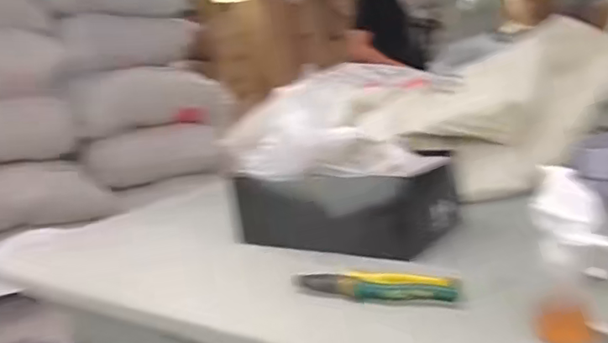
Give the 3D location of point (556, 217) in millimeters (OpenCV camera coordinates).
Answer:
(221, 40, 495)

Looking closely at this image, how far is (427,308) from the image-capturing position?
23.63 inches

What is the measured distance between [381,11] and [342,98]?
4.362ft

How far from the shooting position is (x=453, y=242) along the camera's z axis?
0.82 meters

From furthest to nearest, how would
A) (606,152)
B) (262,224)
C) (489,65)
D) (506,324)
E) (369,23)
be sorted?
(369,23)
(489,65)
(262,224)
(506,324)
(606,152)

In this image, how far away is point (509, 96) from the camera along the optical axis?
950 millimetres

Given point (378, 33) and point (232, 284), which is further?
point (378, 33)

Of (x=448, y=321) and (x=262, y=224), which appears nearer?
(x=448, y=321)

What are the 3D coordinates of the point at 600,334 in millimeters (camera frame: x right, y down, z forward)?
(259, 142, 493)

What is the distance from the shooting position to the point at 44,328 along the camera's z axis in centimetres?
212.8

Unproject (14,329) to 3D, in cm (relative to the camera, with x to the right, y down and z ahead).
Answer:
(-109.9, 59.8, 214.7)

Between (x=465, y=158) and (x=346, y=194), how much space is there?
0.873 ft

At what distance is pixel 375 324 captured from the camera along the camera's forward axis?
607 millimetres

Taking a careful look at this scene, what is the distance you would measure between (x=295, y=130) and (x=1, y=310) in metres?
1.96

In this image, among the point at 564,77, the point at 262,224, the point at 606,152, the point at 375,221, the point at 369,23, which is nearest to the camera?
the point at 606,152

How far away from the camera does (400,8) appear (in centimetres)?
235.4

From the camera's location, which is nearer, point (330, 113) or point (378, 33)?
point (330, 113)

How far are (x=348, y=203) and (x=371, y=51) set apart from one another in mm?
1525

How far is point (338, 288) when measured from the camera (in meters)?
0.66

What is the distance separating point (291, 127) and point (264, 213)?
0.455 ft

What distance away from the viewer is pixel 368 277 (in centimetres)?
66.2

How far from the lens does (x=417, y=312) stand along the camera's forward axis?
60.0 cm

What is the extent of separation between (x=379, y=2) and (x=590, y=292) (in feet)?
6.58
